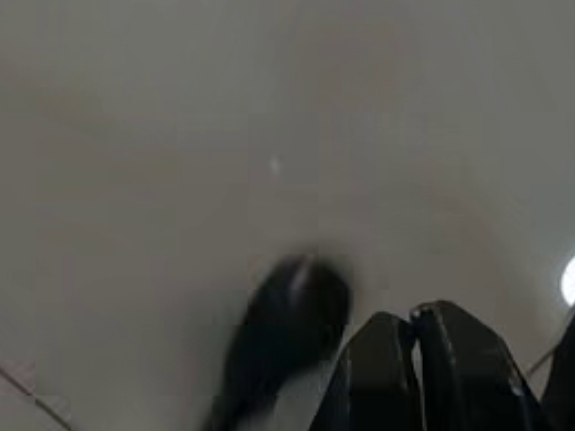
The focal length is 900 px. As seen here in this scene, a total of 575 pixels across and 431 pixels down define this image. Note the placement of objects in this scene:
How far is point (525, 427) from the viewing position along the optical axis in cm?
8.2

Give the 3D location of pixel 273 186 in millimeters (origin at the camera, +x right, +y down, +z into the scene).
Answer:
(-10, -20, 645)

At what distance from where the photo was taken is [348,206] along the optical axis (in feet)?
2.132

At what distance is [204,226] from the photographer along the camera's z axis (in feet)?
2.122

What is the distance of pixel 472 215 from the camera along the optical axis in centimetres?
65.6

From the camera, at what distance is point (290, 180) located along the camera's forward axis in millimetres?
645

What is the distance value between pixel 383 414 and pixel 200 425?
60.1 centimetres

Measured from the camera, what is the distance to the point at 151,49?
637 millimetres

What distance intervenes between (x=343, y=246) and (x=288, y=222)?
0.045 meters

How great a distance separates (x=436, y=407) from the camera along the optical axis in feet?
0.282

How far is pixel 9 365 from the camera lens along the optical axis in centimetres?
64.3

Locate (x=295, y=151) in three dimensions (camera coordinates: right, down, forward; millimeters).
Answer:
(6, -46, 644)

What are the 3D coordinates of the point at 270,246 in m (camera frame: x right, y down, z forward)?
(-0.011, 0.022, 0.648)

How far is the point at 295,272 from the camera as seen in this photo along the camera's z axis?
0.642 metres
